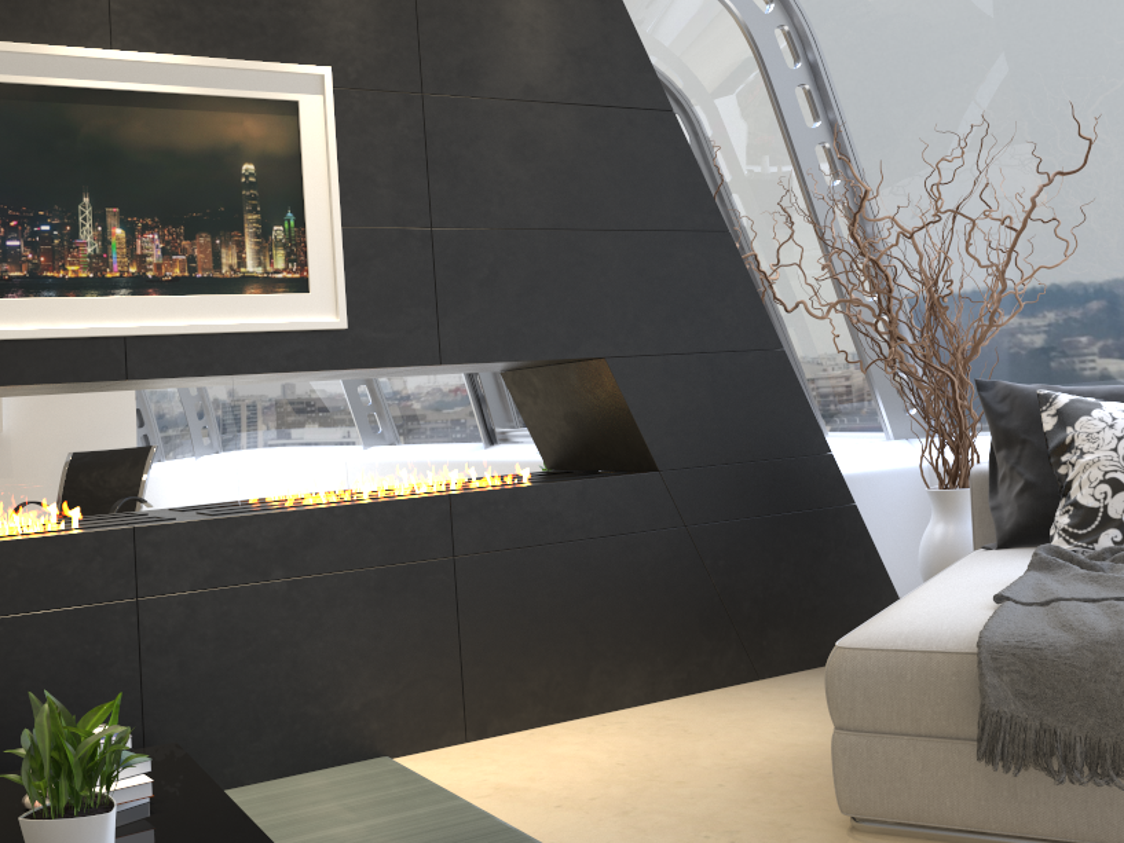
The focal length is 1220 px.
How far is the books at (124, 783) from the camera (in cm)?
270.2
